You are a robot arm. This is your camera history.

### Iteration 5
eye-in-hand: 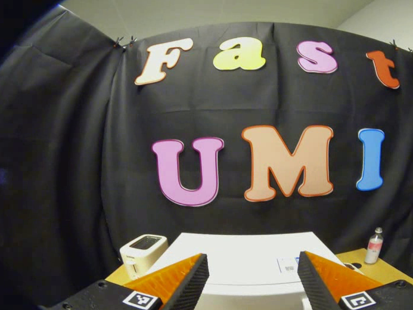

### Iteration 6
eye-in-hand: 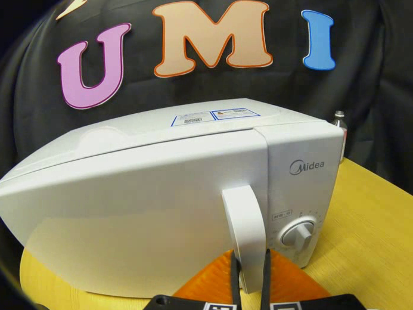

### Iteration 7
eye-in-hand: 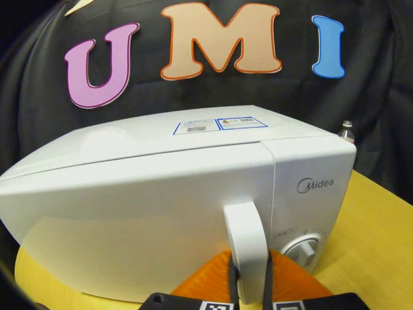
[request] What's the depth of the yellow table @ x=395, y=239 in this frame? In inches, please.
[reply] 8.2
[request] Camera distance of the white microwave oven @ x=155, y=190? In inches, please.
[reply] 4.4
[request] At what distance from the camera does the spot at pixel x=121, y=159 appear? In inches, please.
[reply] 4.9
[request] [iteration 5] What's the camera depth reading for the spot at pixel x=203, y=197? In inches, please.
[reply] 28.3
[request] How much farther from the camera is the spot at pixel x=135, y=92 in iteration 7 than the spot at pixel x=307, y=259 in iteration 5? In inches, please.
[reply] 15.9
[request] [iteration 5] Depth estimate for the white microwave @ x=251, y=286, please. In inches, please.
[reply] 9.6
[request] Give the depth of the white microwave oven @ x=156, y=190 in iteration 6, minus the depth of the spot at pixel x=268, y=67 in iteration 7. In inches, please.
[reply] -15.1
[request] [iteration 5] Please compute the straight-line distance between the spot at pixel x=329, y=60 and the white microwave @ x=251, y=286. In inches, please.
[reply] 40.5
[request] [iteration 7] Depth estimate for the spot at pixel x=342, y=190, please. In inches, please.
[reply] 5.1
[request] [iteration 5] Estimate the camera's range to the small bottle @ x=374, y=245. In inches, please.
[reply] 16.8
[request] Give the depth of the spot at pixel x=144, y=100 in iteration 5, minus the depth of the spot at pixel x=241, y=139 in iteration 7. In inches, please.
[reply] 28.3
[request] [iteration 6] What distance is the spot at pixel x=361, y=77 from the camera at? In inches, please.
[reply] 21.5
